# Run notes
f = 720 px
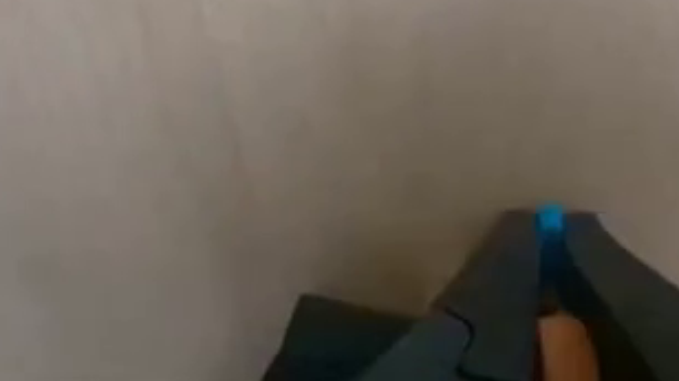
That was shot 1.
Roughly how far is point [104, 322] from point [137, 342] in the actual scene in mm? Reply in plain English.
A straight line from point [104, 322] to point [137, 342] would be 7 mm long.
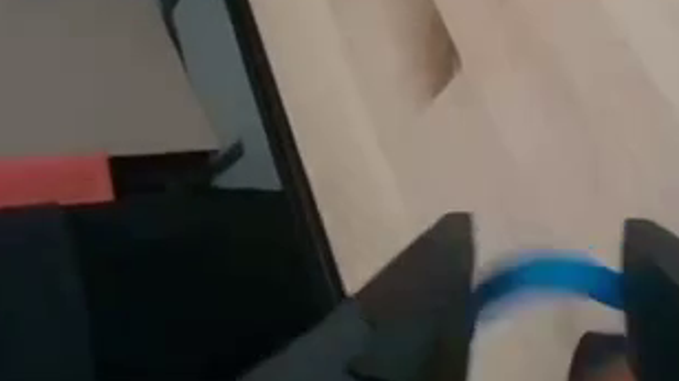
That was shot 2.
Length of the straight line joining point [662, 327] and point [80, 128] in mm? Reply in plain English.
The distance separating point [662, 327] and point [80, 128] is roughly 2241 mm.
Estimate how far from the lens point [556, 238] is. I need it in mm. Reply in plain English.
From where the picture was taken, point [556, 238] is about 180 mm away.
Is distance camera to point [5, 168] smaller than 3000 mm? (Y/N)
Y
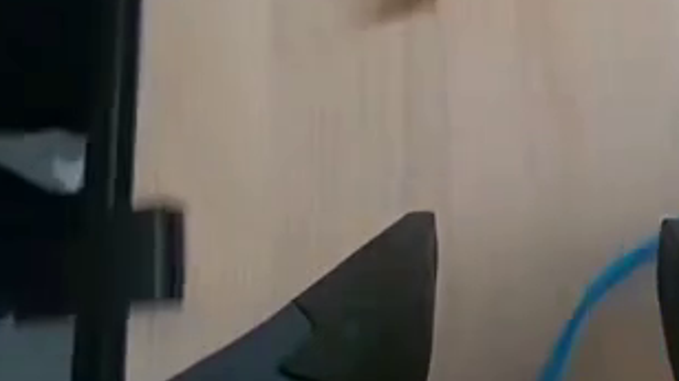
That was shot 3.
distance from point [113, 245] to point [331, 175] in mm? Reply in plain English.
The Euclidean distance from point [113, 245] to point [331, 175] measures 64 mm.
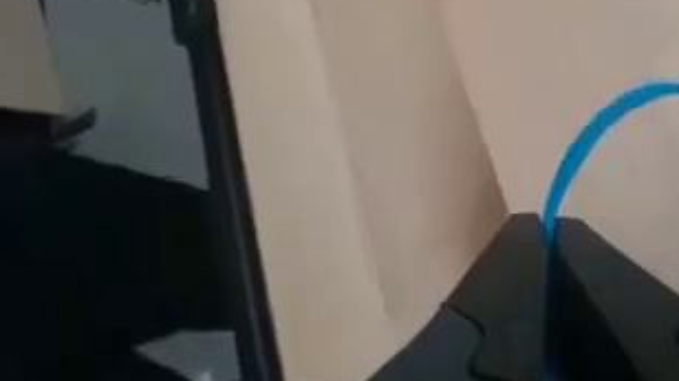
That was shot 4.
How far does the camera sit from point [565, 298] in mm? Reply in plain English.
The estimated depth of point [565, 298] from the camera is 86 mm.
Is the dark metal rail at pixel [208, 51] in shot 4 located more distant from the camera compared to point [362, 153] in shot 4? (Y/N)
Y
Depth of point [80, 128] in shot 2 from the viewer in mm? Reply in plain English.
The distance between the camera and point [80, 128] in shot 2 comes out to 2185 mm.
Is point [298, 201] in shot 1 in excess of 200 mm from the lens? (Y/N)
N
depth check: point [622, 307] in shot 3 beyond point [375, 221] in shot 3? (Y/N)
N
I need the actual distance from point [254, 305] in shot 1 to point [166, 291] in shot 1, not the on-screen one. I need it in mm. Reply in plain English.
As the crow flies, point [254, 305] in shot 1 to point [166, 291] in shot 1 is 15 mm.
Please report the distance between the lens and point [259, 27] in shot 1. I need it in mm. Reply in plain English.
The depth of point [259, 27] in shot 1 is 108 mm.
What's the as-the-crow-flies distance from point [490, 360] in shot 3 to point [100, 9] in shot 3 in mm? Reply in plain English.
Straight-line distance, point [490, 360] in shot 3 to point [100, 9] in shot 3: 151 mm.
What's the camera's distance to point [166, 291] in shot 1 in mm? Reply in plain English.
Point [166, 291] in shot 1 sits 127 mm from the camera.
